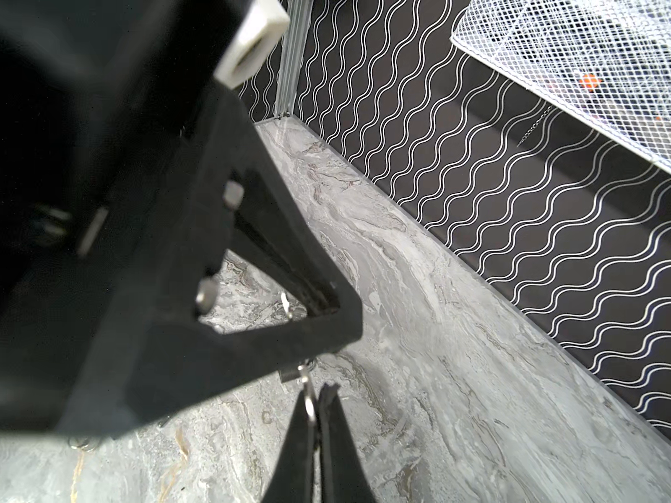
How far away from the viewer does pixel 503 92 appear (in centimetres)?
48.1

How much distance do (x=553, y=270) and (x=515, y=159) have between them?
20.2 cm

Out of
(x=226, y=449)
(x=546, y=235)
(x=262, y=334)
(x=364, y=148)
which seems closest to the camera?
(x=262, y=334)

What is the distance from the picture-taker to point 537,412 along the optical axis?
0.457 meters

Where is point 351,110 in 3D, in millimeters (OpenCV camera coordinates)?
(34, -313, 663)

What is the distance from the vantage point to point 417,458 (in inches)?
14.30

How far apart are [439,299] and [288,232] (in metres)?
0.496

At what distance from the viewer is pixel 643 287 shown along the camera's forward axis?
475 millimetres

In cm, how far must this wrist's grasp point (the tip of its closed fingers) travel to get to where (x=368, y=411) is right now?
32.0

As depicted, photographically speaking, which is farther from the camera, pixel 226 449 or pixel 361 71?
pixel 361 71

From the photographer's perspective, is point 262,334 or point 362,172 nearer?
point 262,334

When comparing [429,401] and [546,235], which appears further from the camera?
[546,235]

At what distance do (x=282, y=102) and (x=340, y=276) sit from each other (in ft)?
2.533

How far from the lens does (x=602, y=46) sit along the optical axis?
1.029 feet

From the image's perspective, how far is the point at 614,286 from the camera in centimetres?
49.6

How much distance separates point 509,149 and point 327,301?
0.542 m

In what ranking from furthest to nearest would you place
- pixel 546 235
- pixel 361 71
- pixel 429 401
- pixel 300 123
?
pixel 300 123, pixel 361 71, pixel 546 235, pixel 429 401

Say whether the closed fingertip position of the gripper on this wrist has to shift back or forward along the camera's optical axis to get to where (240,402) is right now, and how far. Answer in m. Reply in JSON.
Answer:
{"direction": "forward", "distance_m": 0.237}

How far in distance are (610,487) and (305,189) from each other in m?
0.635

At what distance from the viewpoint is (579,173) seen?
46.6cm

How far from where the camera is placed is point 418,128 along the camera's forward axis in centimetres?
58.6

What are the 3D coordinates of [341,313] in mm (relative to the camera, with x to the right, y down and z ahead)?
(1, 19, 92)

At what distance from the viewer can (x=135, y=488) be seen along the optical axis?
0.863 ft

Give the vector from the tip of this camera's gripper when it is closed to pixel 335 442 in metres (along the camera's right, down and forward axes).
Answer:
(0.008, -0.004, -0.025)

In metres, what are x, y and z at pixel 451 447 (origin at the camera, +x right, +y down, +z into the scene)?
(0.149, 0.239, 0.385)

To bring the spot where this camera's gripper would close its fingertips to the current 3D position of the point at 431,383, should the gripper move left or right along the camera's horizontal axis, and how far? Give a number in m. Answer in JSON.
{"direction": "right", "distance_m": 0.145}

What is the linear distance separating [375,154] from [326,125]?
158mm
